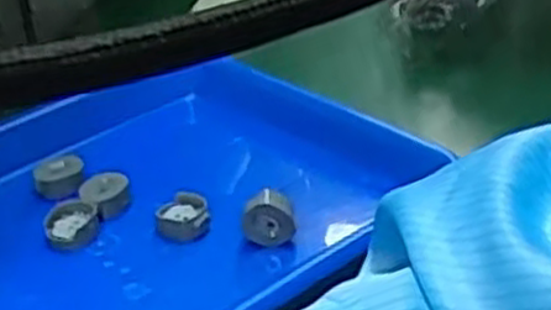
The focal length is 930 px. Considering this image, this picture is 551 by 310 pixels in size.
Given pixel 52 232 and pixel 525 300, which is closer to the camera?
pixel 525 300

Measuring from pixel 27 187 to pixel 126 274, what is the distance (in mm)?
110

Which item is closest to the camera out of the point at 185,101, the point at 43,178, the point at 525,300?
the point at 525,300

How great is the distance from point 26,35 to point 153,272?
49.03 inches

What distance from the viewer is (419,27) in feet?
2.173

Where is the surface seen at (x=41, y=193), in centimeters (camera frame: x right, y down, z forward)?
(-13.5, 2.2, 54.3)

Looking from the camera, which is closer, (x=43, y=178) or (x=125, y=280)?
(x=125, y=280)

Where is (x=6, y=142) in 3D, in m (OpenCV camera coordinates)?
(-0.164, -0.008, 0.573)

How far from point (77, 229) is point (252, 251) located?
95mm

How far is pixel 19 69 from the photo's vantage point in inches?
63.10

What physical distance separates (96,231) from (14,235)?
47mm

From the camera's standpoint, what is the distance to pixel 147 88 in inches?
25.66

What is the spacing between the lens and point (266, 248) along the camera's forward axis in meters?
0.480

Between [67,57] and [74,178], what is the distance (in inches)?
42.38

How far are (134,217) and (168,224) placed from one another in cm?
2.6

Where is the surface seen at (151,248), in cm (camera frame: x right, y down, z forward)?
(-6.5, 4.9, 49.1)

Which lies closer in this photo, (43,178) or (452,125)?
(43,178)

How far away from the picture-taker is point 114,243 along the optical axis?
493 millimetres

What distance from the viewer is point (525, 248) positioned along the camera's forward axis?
28.9cm

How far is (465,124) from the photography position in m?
0.664

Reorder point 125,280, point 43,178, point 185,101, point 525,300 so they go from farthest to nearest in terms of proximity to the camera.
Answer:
point 185,101
point 43,178
point 125,280
point 525,300

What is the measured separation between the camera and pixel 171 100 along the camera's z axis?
0.638 metres

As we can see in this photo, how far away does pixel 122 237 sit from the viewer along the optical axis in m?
0.496
